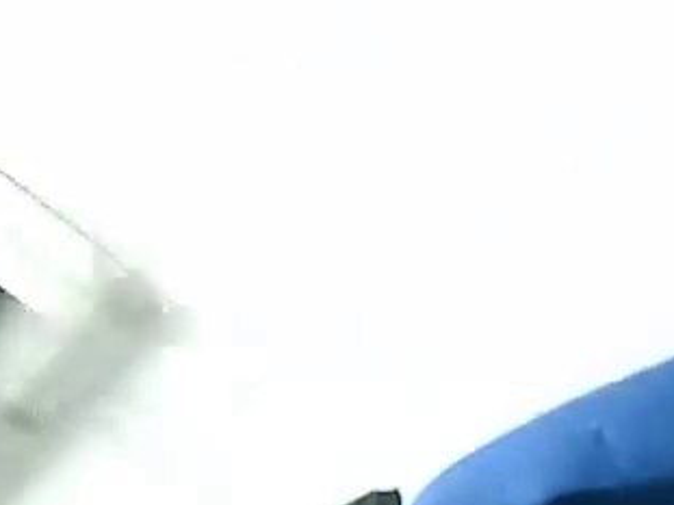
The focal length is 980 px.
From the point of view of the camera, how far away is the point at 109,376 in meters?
0.597

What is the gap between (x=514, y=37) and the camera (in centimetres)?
43.9

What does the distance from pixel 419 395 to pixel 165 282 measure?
15.4cm

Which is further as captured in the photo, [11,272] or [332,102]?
[11,272]

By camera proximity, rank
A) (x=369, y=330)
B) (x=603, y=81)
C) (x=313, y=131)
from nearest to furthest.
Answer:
(x=603, y=81)
(x=313, y=131)
(x=369, y=330)

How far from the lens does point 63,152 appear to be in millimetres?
529

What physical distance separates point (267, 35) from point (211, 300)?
0.156 metres

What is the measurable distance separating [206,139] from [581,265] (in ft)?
0.650

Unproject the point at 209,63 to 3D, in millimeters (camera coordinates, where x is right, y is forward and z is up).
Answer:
(-59, 484, 88)

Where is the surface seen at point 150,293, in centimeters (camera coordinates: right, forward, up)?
(-10.2, 56.2, -2.4)

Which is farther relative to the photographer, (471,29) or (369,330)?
(369,330)

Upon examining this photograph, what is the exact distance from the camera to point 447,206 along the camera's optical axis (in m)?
0.493

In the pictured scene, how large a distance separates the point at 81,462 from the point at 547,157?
36.1cm

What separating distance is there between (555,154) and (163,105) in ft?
0.630

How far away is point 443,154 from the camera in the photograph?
47.8cm

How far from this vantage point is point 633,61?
431 mm

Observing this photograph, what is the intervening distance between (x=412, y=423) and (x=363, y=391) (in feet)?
0.118

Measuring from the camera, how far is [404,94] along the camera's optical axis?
46.6cm

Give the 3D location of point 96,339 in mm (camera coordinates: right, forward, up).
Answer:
(-137, 587, -51)

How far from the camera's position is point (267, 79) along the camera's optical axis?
48.0 centimetres

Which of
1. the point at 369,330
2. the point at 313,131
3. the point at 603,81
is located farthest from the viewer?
the point at 369,330

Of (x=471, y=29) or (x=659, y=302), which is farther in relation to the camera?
(x=659, y=302)

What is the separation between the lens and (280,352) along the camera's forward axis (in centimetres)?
56.4
